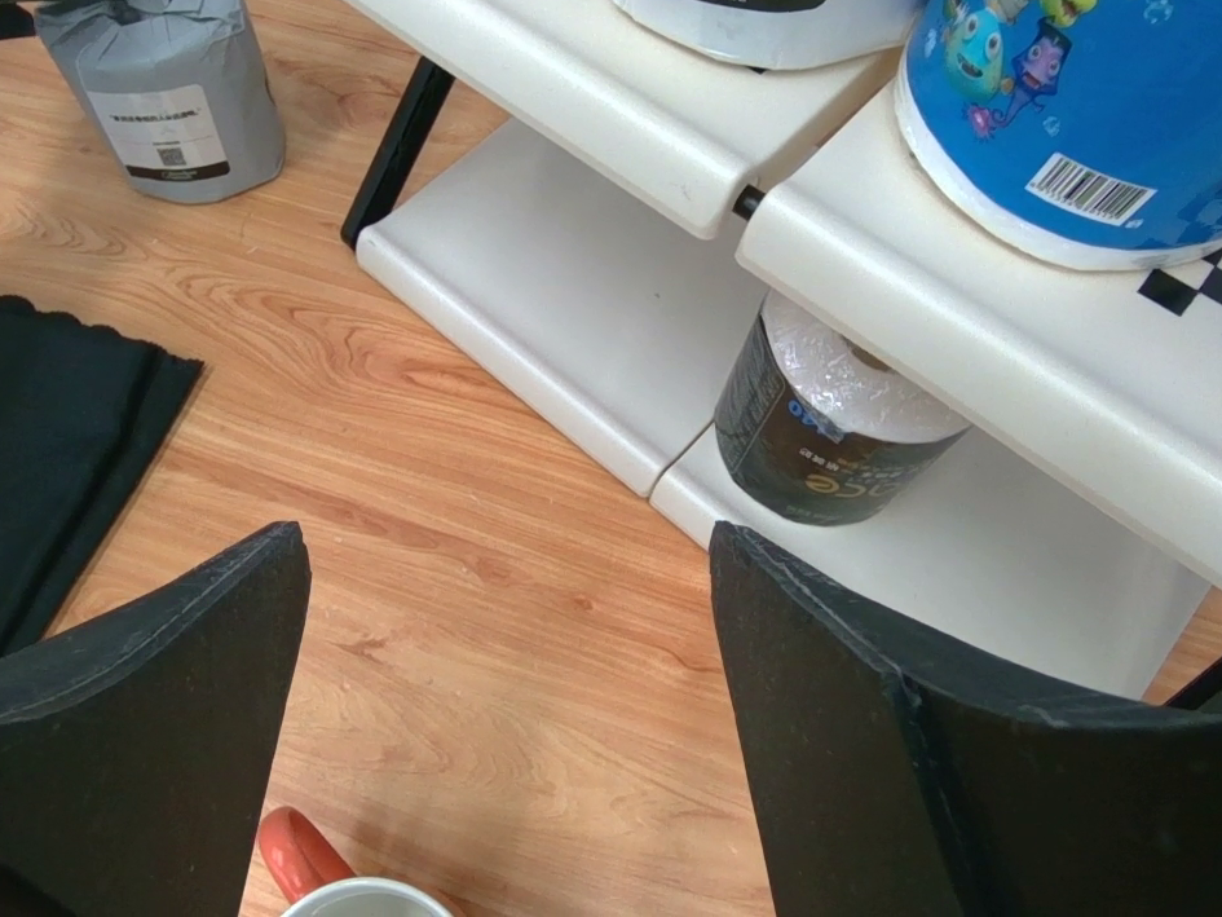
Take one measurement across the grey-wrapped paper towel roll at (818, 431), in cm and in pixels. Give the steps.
Real span ≈ 8.8 cm
Opposite edges: (732, 373), (902, 487)
Span in the image = sqrt((902 - 732)^2 + (487 - 373)^2) = 205 px
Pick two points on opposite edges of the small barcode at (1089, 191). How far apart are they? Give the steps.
Real span ≈ 2.5 cm
Opposite edges: (1037, 172), (1137, 209)
Span in the image = sqrt((1137 - 1037)^2 + (209 - 172)^2) = 107 px
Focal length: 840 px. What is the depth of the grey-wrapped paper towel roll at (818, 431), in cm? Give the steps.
Depth = focal length * real span / span in the image = 840 * 8.8 / 205 = 36.1 cm
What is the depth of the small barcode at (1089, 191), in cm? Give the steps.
Depth = focal length * real span / span in the image = 840 * 2.5 / 107 = 19.6 cm
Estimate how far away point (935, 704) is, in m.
0.07
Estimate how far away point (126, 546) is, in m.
0.44
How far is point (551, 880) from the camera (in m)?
0.37
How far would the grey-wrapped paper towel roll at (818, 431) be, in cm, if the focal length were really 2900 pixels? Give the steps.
Depth = focal length * real span / span in the image = 2900 * 8.8 / 205 = 124.5 cm
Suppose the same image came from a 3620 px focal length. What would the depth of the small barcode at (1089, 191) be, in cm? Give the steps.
Depth = focal length * real span / span in the image = 3620 * 2.5 / 107 = 84.6 cm
